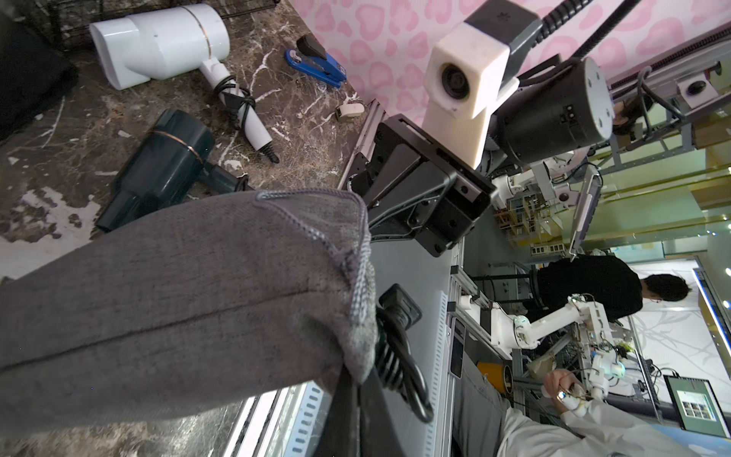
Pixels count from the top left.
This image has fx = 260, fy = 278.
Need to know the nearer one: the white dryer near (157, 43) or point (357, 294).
Point (357, 294)
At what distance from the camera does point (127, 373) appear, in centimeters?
About 10 cm
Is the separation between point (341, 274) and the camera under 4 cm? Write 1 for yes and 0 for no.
0
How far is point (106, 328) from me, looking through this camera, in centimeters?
About 10 cm
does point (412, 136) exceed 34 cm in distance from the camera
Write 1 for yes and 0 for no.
0
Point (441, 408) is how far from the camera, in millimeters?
About 670 mm
